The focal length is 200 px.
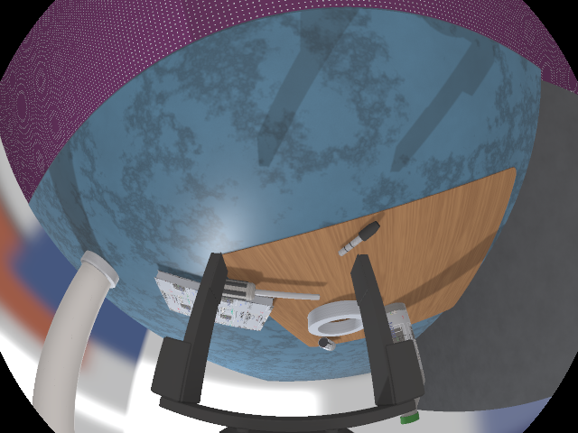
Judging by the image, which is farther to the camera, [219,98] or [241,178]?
[241,178]

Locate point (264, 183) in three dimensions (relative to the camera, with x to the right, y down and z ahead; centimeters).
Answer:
(-1.9, -2.6, 15.3)

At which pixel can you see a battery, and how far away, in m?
[326,344], 0.371 m

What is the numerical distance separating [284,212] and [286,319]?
23.5 centimetres

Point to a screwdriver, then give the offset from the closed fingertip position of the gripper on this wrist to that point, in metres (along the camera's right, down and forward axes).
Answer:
(248, 291), offset (-0.048, 0.056, 0.086)

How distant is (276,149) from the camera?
13.6 cm

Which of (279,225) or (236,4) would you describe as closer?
(279,225)

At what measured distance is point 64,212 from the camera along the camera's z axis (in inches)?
6.78

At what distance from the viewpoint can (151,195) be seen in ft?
0.52

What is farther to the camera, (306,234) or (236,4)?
(236,4)

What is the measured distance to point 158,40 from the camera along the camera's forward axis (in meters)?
0.57

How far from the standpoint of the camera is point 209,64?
9.5 cm

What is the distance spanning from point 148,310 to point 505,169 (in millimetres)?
697

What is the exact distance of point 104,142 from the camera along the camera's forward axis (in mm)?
120

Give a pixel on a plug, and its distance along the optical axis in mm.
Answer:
(360, 236), 175 mm

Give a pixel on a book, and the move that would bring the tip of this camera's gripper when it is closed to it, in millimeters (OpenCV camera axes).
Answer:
(228, 310), offset (-93, 110, 135)

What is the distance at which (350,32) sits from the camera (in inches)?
3.21

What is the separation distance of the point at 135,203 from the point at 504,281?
805mm

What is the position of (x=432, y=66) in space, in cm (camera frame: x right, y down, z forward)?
(10.3, -10.8, 8.7)

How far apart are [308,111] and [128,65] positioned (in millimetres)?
1321

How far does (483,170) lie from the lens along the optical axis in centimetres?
13.3
